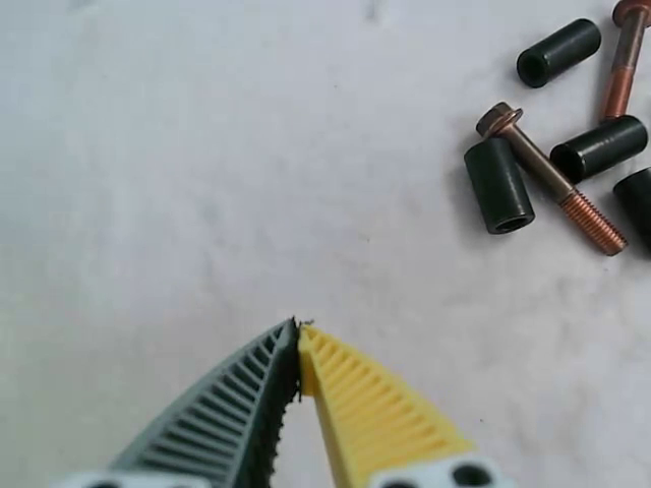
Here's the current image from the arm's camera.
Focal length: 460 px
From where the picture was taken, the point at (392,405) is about 95 mm away.
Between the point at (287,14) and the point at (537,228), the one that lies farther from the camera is the point at (287,14).
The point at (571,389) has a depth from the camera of 160 mm.
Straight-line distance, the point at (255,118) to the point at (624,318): 166 mm.
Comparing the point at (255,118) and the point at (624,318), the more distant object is the point at (255,118).
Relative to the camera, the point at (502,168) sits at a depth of 177 mm.
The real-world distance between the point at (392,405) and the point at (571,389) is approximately 98 mm.
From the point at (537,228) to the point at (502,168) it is 29 mm.
